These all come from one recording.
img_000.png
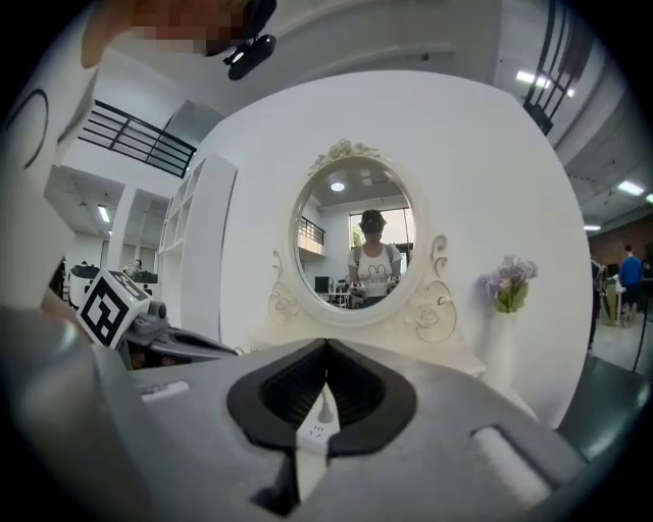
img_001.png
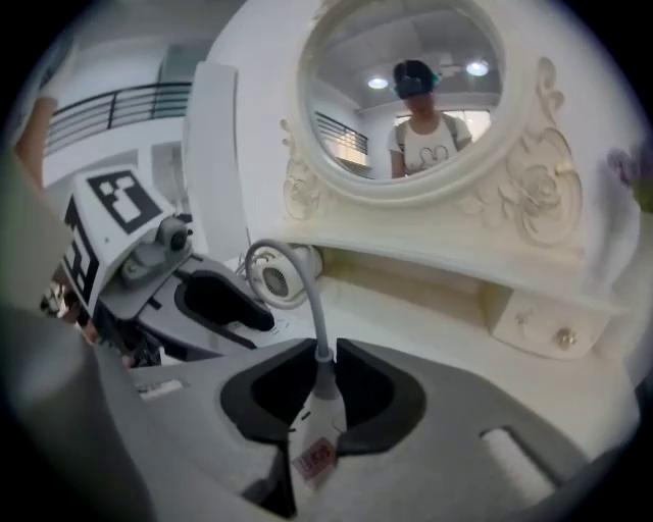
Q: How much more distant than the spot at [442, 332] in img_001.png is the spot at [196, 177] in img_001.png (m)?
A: 0.434 metres.
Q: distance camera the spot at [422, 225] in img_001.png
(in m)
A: 0.247 metres.
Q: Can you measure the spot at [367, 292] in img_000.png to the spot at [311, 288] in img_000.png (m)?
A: 0.217 metres.
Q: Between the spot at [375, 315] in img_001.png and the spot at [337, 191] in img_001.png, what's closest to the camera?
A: The spot at [375, 315] in img_001.png.
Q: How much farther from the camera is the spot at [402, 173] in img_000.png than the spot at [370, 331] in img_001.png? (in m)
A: 0.281 metres.
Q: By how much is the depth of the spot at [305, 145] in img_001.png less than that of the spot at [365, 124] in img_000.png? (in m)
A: 0.222 metres.
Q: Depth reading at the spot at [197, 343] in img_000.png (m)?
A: 0.159 metres.
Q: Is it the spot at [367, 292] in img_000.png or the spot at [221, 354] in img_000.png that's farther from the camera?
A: The spot at [367, 292] in img_000.png.
